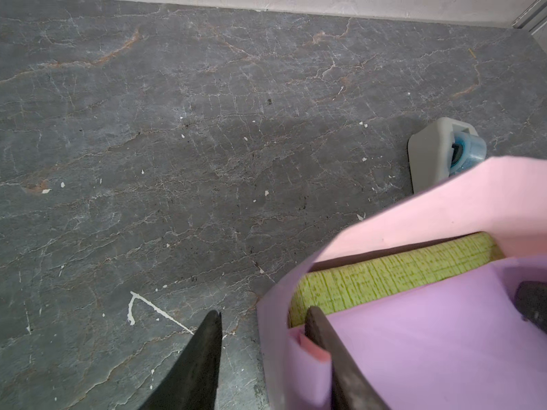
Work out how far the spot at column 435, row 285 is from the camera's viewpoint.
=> approximately 120 millimeters
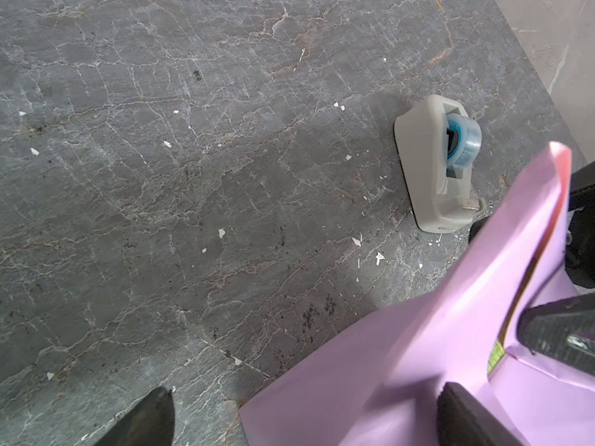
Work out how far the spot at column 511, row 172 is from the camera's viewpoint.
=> approximately 409 millimeters
